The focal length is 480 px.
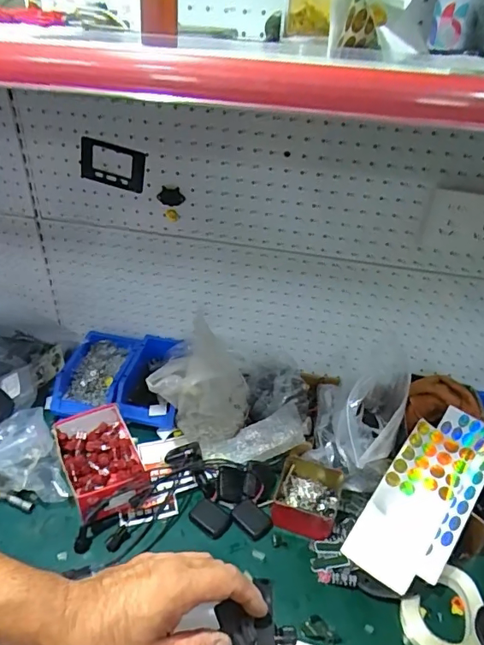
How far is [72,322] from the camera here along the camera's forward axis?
1021mm

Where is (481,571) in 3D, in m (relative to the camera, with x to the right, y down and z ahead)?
(0.360, 0.374, 0.726)

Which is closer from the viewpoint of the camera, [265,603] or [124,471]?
[265,603]

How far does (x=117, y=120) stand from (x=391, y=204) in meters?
0.44

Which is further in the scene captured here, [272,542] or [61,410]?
[61,410]

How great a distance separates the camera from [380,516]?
732mm

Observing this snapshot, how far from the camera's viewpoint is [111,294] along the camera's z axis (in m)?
0.97

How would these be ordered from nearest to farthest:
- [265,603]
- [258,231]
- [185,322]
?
[265,603]
[258,231]
[185,322]

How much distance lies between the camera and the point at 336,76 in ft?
1.28

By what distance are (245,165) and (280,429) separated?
17.23 inches

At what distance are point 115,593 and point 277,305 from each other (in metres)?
0.63

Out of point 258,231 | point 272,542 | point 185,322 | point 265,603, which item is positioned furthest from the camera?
point 185,322

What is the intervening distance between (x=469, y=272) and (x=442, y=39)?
0.35 metres

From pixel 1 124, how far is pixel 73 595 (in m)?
0.70

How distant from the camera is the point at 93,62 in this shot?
16.91 inches

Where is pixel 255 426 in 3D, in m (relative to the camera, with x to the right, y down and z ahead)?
(0.023, 0.180, 0.835)

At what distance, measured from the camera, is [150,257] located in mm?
893

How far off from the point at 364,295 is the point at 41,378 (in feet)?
2.09

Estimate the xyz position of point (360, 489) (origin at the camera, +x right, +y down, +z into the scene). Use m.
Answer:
(0.200, 0.282, 0.813)

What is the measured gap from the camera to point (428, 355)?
0.91 m

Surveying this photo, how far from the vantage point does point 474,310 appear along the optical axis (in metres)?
0.83

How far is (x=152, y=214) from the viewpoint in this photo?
2.769 feet

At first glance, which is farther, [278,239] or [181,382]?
[278,239]
